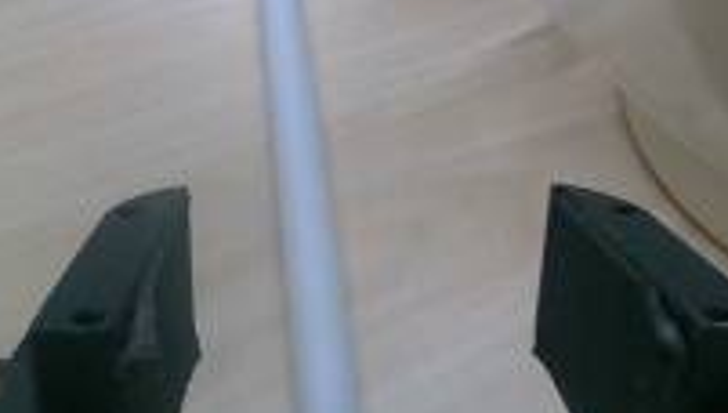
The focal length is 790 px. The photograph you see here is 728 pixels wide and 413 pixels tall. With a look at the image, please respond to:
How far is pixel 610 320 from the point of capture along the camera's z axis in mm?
87

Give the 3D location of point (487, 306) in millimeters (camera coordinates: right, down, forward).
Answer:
(27, 22, 180)

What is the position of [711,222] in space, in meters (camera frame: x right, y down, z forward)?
(0.082, 0.004, 0.194)

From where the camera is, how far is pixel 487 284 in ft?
0.603

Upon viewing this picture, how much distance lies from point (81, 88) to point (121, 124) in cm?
1.9

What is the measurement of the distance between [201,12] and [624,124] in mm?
126

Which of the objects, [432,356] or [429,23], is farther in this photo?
[429,23]

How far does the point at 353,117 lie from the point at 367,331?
64 millimetres

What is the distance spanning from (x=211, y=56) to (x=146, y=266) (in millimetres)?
153

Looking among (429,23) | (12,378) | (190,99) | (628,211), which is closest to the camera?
(12,378)

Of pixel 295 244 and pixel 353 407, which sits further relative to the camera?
pixel 295 244

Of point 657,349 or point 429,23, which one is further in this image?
point 429,23

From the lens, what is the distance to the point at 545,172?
205 millimetres

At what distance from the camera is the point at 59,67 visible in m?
0.220

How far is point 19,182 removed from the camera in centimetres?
19.4

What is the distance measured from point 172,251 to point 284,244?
0.096 m

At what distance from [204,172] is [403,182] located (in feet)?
0.167

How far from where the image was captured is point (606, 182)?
20.4cm

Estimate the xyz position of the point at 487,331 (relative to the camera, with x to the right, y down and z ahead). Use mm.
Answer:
(27, 27, 176)

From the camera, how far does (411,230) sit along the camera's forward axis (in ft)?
0.630

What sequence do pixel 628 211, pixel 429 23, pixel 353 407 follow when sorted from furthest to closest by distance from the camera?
pixel 429 23 → pixel 353 407 → pixel 628 211

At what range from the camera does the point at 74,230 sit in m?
0.187

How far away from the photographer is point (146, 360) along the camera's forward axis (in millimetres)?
78
